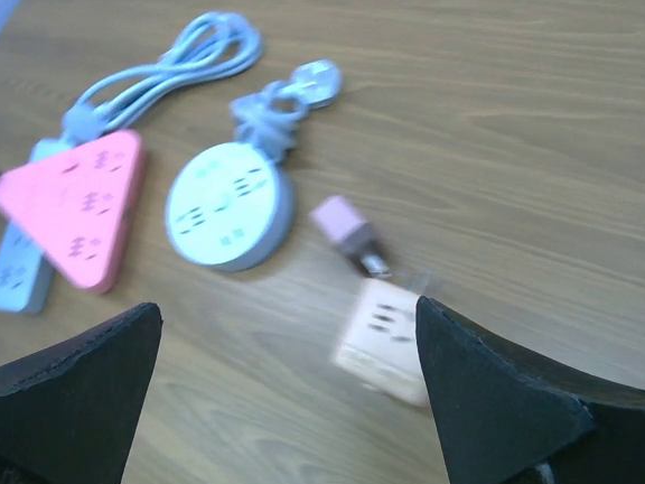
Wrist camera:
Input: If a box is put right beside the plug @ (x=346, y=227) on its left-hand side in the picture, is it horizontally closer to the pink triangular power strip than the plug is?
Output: yes
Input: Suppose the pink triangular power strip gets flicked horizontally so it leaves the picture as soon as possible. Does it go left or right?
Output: left
